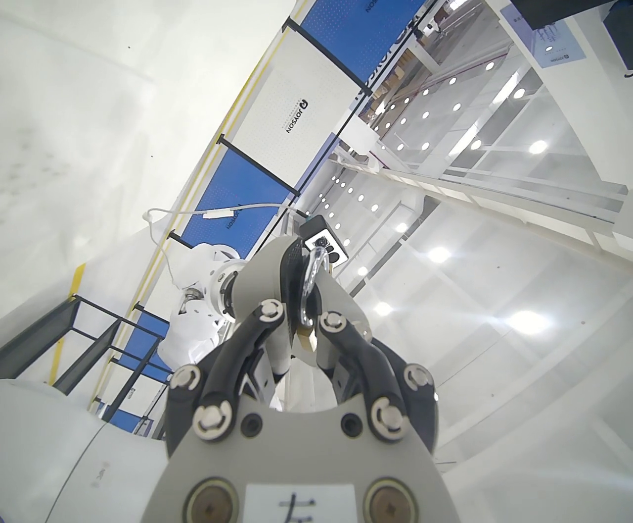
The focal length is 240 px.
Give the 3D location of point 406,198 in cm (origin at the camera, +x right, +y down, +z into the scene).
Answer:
(440.1, -280.1, 1045.5)

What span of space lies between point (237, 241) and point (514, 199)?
6571mm

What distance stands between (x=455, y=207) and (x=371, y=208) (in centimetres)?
419.7

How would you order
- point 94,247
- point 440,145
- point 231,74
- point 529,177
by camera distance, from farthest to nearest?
point 440,145 → point 529,177 → point 231,74 → point 94,247

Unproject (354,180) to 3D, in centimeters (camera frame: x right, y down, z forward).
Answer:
(268.4, -461.1, 1347.2)

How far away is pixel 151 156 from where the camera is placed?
36.4cm

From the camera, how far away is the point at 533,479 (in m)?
4.40

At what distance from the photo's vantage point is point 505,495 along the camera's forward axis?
4704 mm

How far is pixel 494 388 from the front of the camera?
19.205 ft

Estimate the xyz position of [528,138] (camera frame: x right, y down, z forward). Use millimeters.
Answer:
(6414, -3556, 6401)

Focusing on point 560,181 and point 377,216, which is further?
point 377,216

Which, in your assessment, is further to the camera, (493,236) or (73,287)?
(493,236)

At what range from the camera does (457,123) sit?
894.3cm

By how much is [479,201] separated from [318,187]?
26.140 ft

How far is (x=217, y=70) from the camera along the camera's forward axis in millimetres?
371

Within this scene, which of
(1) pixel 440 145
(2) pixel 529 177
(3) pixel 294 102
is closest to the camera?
(3) pixel 294 102

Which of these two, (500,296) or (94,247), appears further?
(500,296)

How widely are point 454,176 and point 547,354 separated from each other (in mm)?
6481

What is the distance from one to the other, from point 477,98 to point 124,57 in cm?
1210.6

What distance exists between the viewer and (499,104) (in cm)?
776.7

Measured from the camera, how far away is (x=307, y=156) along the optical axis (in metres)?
2.96

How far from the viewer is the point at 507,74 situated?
24.849 feet

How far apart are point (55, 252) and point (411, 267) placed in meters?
10.01
